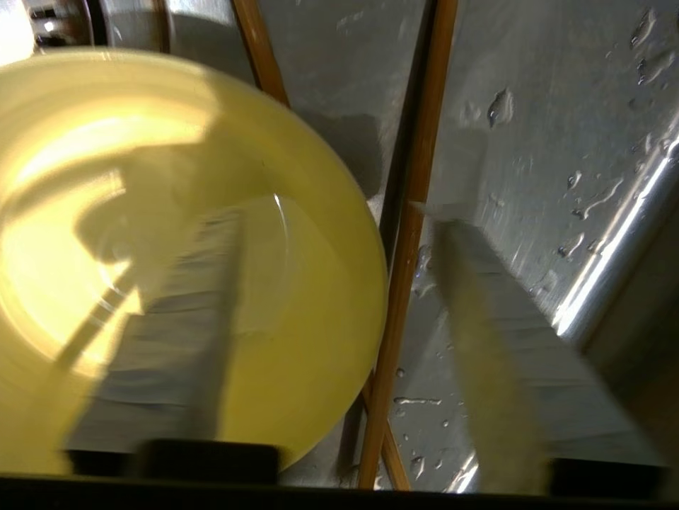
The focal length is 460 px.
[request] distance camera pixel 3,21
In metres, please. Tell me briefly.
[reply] The photo places pixel 3,21 at a depth of 0.112 m.
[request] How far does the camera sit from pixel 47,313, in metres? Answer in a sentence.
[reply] The estimated depth of pixel 47,313 from the camera is 0.131 m.
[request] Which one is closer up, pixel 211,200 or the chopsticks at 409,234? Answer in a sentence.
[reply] Of pixel 211,200 and the chopsticks at 409,234, nearest the camera position is pixel 211,200.
